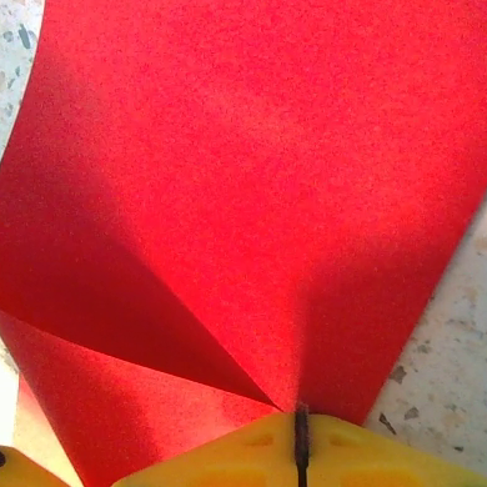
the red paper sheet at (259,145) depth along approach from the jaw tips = 1.3 cm
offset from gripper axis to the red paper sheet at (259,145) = left: 0.7 cm, up: 5.3 cm
